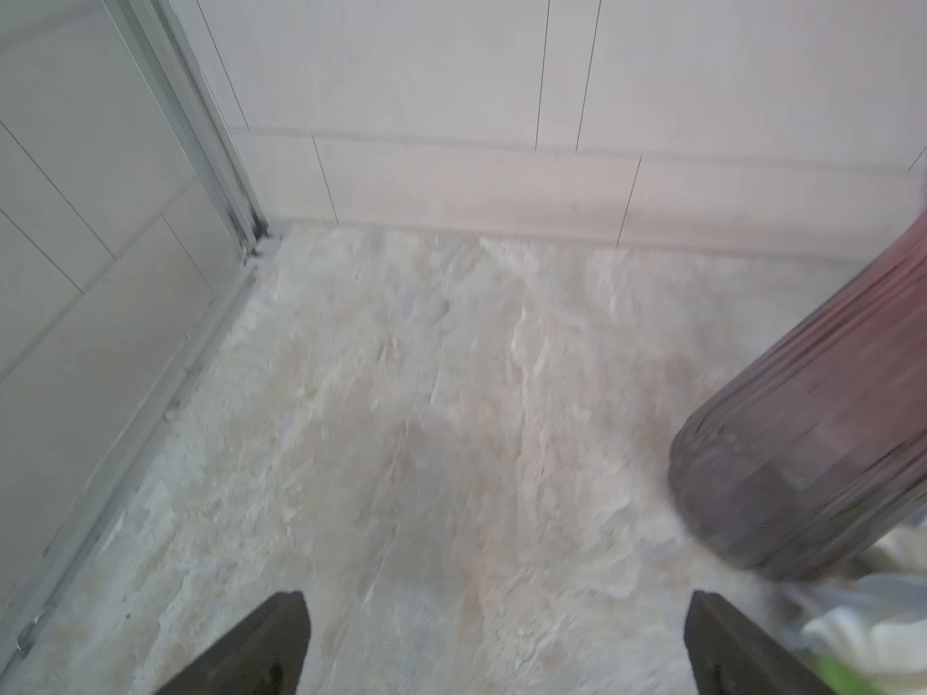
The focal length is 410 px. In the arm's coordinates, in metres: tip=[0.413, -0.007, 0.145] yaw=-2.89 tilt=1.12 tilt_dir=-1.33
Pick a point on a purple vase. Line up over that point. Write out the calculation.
Purple vase: at (881, 402)
Going straight down, the gripper lands at: (493, 660)
Error right in the image: about 0.138 m
Error up in the image: about 0.065 m
Image right, in the arm's axes = (cos(yaw), sin(yaw)) = (cos(-2.89), sin(-2.89)) = (-0.969, -0.249)
Image up, in the arm's axes = (-sin(yaw), cos(yaw)) = (0.249, -0.969)
Move = error right * image right + error up * image up = 0.138 * (-0.969, -0.249) + 0.065 * (0.249, -0.969) = (-0.118, -0.097) m
New position = tip + move = (0.413, -0.007) + (-0.118, -0.097) = (0.295, -0.104) m
Length of the move = sqrt((-0.118)^2 + (-0.097)^2) = 0.153 m
Lined up before moving (within 0.02 m)? 0.153 >= 0.02, so no
